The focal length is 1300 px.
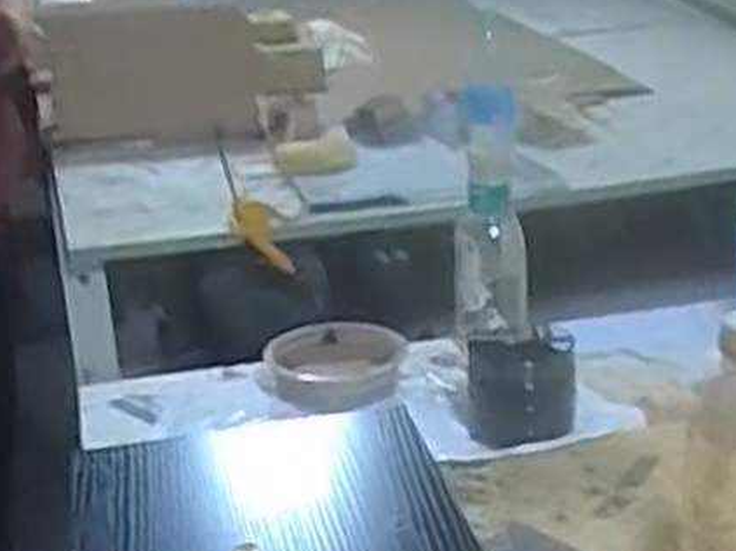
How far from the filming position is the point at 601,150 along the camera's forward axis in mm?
1831

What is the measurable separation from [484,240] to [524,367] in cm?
18.0

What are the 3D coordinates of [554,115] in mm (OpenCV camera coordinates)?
(268, -230, 1865)

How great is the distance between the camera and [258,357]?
1261mm

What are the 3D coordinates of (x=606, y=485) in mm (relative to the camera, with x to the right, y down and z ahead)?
(183, 161, 983)

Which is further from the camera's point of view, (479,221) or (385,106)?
(385,106)

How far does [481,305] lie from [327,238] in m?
0.48

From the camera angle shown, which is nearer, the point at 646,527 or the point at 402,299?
the point at 646,527

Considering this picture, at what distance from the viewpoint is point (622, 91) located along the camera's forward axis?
6.703ft

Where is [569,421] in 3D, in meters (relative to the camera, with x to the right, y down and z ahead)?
(0.163, 0.118, 1.036)

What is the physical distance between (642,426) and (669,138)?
2.851 feet

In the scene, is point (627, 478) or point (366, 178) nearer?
point (627, 478)

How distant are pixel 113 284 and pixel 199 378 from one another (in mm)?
445

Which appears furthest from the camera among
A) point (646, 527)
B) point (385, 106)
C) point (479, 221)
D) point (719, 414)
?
point (385, 106)

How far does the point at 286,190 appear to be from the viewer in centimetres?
174.5

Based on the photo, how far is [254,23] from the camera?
2161 mm

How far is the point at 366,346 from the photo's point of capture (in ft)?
4.10

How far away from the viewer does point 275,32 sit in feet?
7.23

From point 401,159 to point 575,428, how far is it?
0.81 meters

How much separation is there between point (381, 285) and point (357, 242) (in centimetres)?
9.3

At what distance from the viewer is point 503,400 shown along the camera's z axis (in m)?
1.08

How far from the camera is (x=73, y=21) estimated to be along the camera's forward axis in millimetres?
2167

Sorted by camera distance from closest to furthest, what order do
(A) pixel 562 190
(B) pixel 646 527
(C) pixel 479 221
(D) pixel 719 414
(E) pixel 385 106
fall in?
1. (D) pixel 719 414
2. (B) pixel 646 527
3. (C) pixel 479 221
4. (A) pixel 562 190
5. (E) pixel 385 106
